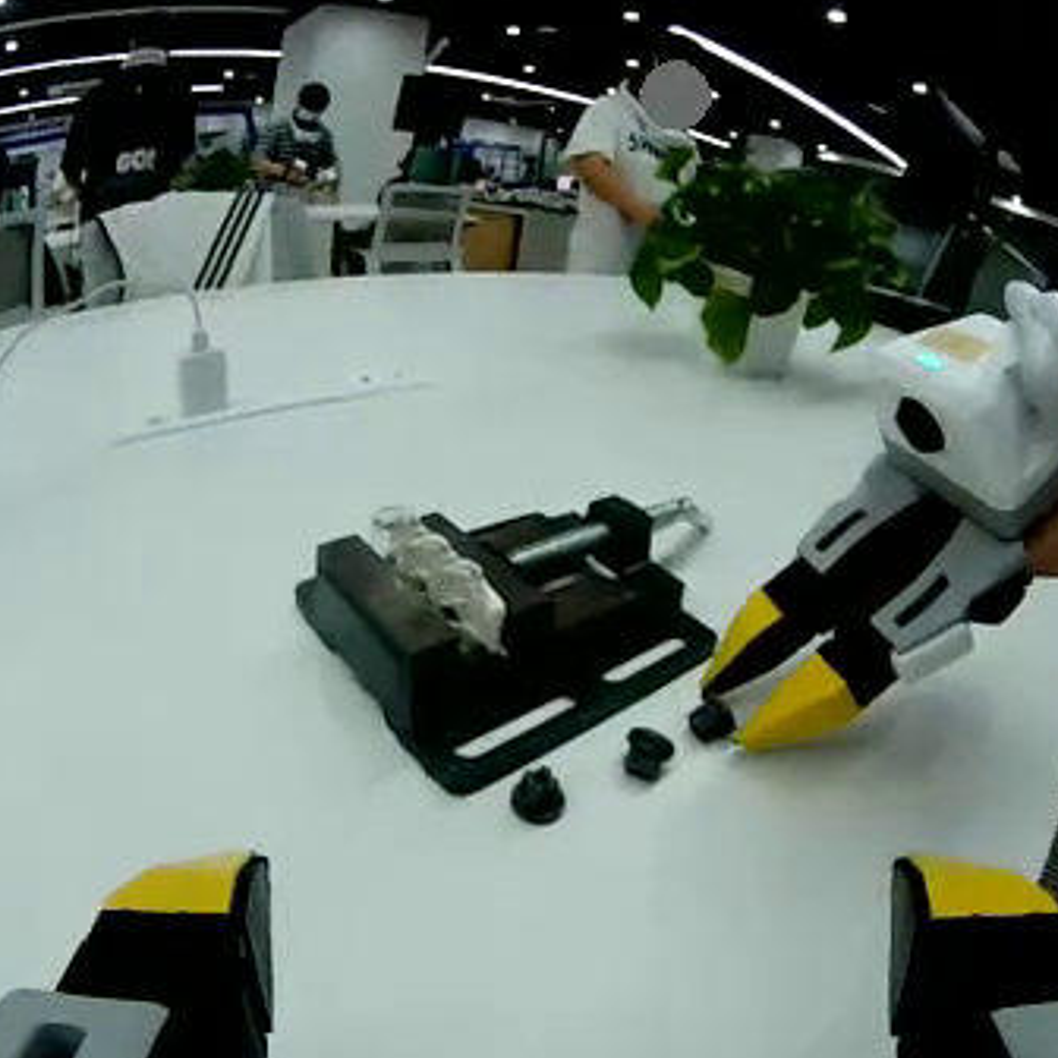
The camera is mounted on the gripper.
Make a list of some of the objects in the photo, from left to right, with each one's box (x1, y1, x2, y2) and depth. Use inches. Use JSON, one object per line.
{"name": "green potted plant", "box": [173, 148, 252, 192], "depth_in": 103.5}
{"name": "white power adapter", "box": [176, 327, 230, 419], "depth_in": 17.5}
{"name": "black bench vise", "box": [296, 498, 715, 794], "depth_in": 10.9}
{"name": "gray mesh chair", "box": [365, 183, 472, 274], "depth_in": 123.3}
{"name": "clear plastic part", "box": [372, 507, 431, 560], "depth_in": 10.1}
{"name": "clear plastic part", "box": [394, 529, 460, 586], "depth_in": 9.8}
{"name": "clear plastic part", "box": [425, 557, 507, 652], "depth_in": 9.4}
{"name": "small black knob", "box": [510, 765, 567, 825], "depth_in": 8.4}
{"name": "small black knob", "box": [623, 727, 674, 784], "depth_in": 9.3}
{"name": "green potted plant", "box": [630, 151, 901, 378], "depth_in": 27.5}
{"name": "small black knob", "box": [686, 699, 737, 743], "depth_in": 10.1}
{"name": "small black knob", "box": [894, 397, 945, 453], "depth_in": 8.3}

